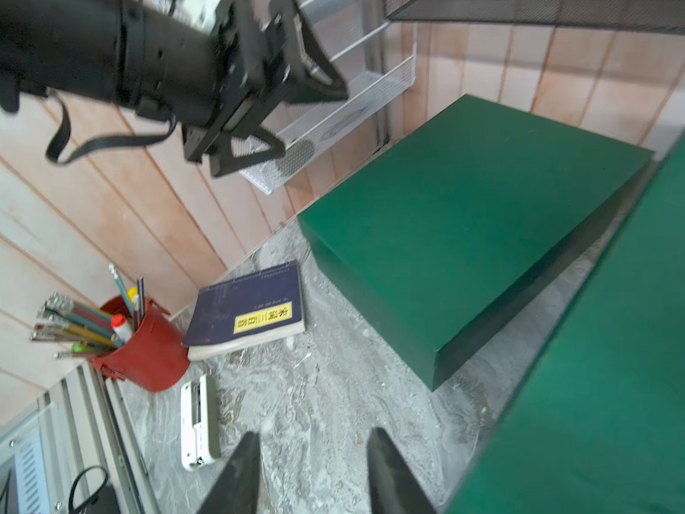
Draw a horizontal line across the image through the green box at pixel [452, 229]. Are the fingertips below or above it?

Below.

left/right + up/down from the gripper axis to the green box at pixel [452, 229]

149 mm to the right / 33 mm down.

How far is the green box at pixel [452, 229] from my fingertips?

Approx. 316 mm.

